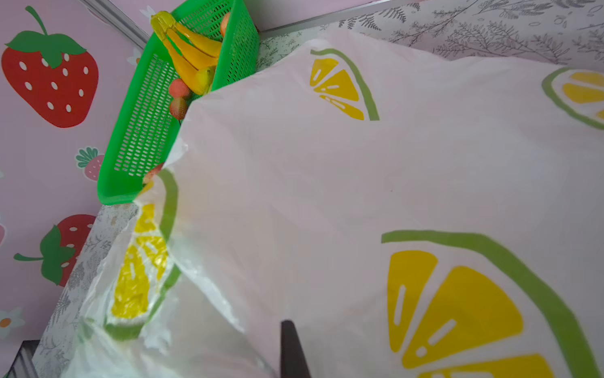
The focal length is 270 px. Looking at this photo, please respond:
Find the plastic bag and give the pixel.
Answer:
[358,198]

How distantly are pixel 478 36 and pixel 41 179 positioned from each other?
2.680 feet

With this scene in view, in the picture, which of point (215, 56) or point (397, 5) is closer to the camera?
point (397, 5)

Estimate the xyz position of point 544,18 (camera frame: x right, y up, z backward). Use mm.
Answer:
(229, 153, -275)

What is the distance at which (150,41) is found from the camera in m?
0.53

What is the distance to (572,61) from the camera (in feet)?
0.83

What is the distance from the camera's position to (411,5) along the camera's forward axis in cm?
35.7

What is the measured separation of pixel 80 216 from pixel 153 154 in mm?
308

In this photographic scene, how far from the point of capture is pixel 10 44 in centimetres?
49.0

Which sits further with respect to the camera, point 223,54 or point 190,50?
point 190,50

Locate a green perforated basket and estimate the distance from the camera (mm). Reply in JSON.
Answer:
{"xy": [148, 135], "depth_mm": 505}

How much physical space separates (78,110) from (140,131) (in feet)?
0.83

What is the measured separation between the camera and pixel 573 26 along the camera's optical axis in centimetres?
26.1

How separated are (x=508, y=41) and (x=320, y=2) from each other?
27.9 cm

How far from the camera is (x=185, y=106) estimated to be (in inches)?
20.39

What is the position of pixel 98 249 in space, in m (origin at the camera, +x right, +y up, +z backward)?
(-0.436, -0.120, -0.549)

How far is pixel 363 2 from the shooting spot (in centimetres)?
41.9

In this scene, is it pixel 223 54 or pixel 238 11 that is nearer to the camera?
pixel 223 54

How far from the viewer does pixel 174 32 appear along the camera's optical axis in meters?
0.50
